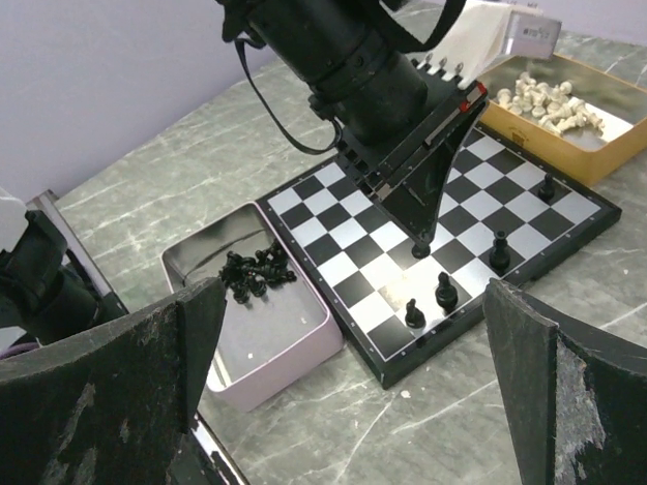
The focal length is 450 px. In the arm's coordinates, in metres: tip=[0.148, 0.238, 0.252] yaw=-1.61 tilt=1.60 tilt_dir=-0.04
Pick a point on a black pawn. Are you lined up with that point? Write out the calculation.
Black pawn: pixel (445, 293)
Where the gripper would land if lowered vertically: (429, 476)
Offset right in the image: about 0.027 m
Offset up in the image: about 0.141 m
Image right, in the arm's axes = (cos(yaw), sin(yaw)) = (cos(-1.61), sin(-1.61)) = (-0.039, -0.999)
Image up, in the arm's axes = (-sin(yaw), cos(yaw)) = (0.999, -0.039)
Move = offset right * image right + offset up * image up = 0.027 * (-0.039, -0.999) + 0.141 * (0.999, -0.039) = (0.140, -0.032) m
Target = tip + move = (0.148, 0.238) + (0.140, -0.032) = (0.288, 0.206) m
Length of the move = sqrt(0.140^2 + (-0.032)^2) = 0.144 m
Lined up (within 0.02 m)? 0.144 >= 0.02, so no
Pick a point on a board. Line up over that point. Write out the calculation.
Board: pixel (348, 246)
Where the gripper would land if lowered vertically: (429, 476)
Offset right in the image: about -0.065 m
Offset up in the image: about 0.215 m
Image right, in the arm's axes = (cos(yaw), sin(yaw)) = (cos(-1.61), sin(-1.61)) = (-0.039, -0.999)
Image up, in the arm's axes = (-sin(yaw), cos(yaw)) = (0.999, -0.039)
Move = offset right * image right + offset up * image up = -0.065 * (-0.039, -0.999) + 0.215 * (0.999, -0.039) = (0.217, 0.057) m
Target = tip + move = (0.148, 0.238) + (0.217, 0.057) = (0.365, 0.295) m
Length of the move = sqrt(0.217^2 + 0.057^2) = 0.224 m
Lined up before the move (within 0.02 m)? 0.224 >= 0.02, so no
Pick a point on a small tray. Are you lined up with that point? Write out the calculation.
Small tray: pixel (281, 334)
Where the gripper would land if lowered vertically: (429, 476)
Offset right in the image: about -0.133 m
Offset up in the image: about 0.130 m
Image right, in the arm's axes = (cos(yaw), sin(yaw)) = (cos(-1.61), sin(-1.61)) = (-0.039, -0.999)
Image up, in the arm's axes = (-sin(yaw), cos(yaw)) = (0.999, -0.039)
Move = offset right * image right + offset up * image up = -0.133 * (-0.039, -0.999) + 0.130 * (0.999, -0.039) = (0.135, 0.128) m
Target = tip + move = (0.148, 0.238) + (0.135, 0.128) = (0.283, 0.366) m
Length of the move = sqrt(0.135^2 + 0.128^2) = 0.186 m
Lined up (within 0.02 m)? 0.186 >= 0.02, so no
